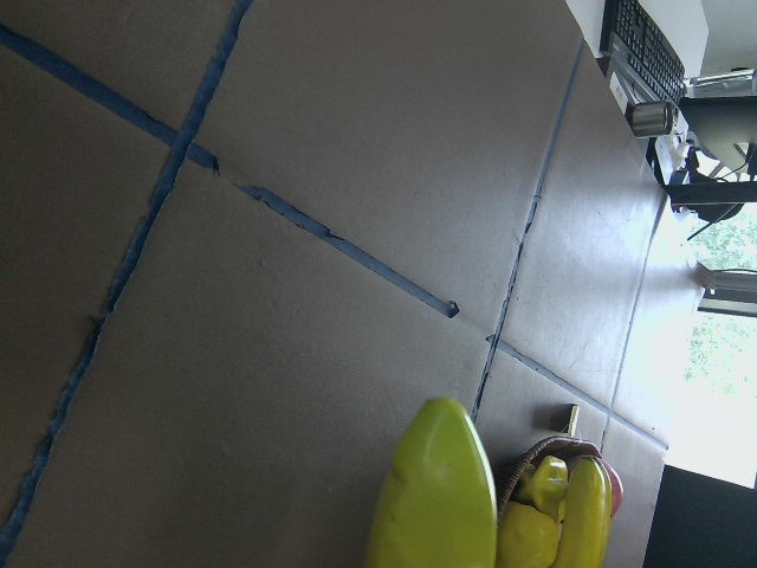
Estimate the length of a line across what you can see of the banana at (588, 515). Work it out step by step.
Actual span ~ 4.9 cm
Endpoints: (565, 511), (609, 519)
Apparent span = sqrt((609 - 565)**2 + (519 - 511)**2) = 45 px
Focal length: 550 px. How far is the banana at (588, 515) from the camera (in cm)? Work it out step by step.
Distance from the camera = focal length * actual span / apparent span = 550 * 4.9 / 45 = 59.9 cm
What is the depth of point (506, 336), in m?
0.616
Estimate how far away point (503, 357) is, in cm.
61.4
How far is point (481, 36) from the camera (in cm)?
52.3
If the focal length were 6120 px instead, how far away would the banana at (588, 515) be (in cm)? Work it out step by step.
Distance from the camera = focal length * actual span / apparent span = 6120 * 4.9 / 45 = 666.4 cm
